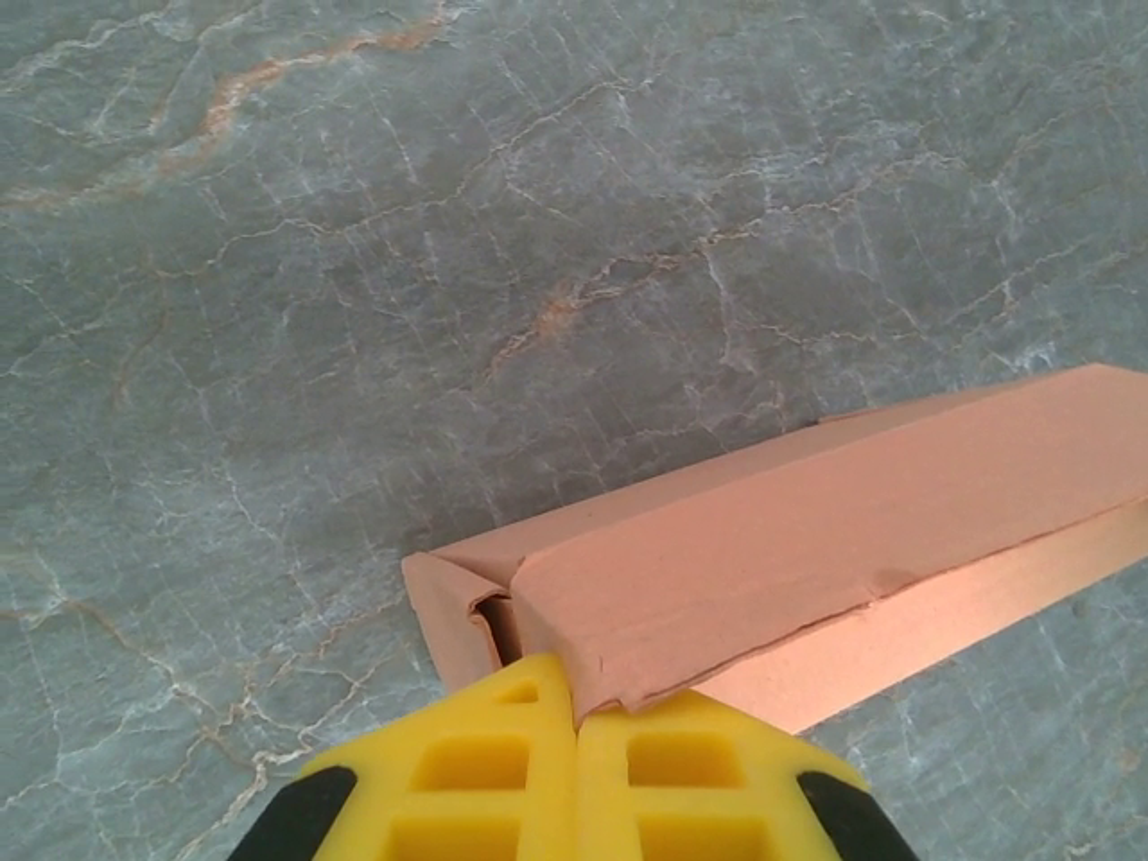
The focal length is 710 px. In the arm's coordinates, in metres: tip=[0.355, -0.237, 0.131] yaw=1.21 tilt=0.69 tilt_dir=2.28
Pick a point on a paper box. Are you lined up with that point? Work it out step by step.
Paper box: pixel (786, 574)
Spot straight below the gripper: (446, 618)
Offset right in the image ≈ 0.029 m
Offset up in the image ≈ 0.014 m
Image right, in the arm's axes = (cos(yaw), sin(yaw)) = (cos(1.21), sin(1.21)) = (0.353, 0.936)
Image up, in the arm's axes = (-sin(yaw), cos(yaw)) = (-0.936, 0.353)
Move = offset right × image right + offset up × image up = 0.029 × (0.353, 0.936) + 0.014 × (-0.936, 0.353) = (-0.003, 0.032) m
Target = tip + move = (0.355, -0.237) + (-0.003, 0.032) = (0.352, -0.205) m
Length of the move = √((-0.003)² + 0.032²) = 0.032 m
Lined up (within 0.02 m)? 0.032 ≥ 0.02, so no
